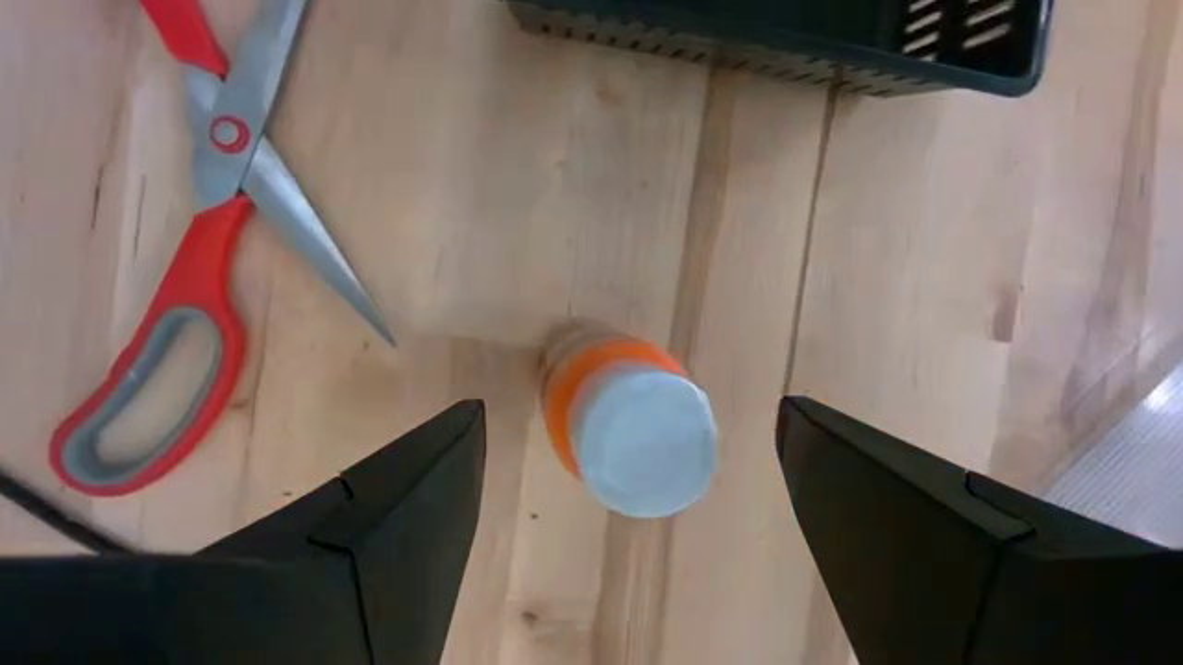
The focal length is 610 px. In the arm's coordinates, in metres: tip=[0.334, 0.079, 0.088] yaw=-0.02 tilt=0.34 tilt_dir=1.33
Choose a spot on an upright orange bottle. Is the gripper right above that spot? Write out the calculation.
Upright orange bottle: at (625, 423)
Where the gripper would land: (645, 432)
Offset right in the picture ≈ -0.005 m
Offset up in the picture ≈ 0.002 m
Picture right, in the arm's axes = (cos(yaw), sin(yaw)) = (cos(-0.02), sin(-0.02)) = (1.000, -0.020)
Picture up, in the arm's axes = (-sin(yaw), cos(yaw)) = (0.020, 1.000)
Move = offset right × picture right + offset up × picture up = -0.005 × (1.000, -0.020) + 0.002 × (0.020, 1.000) = (-0.005, 0.002) m
Goal = tip + move = (0.334, 0.079) + (-0.005, 0.002) = (0.329, 0.081) m
Distance to move = √((-0.005)² + 0.002²) = 0.005 m
Lined up (within 0.02 m)? 0.005 < 0.02, so yes
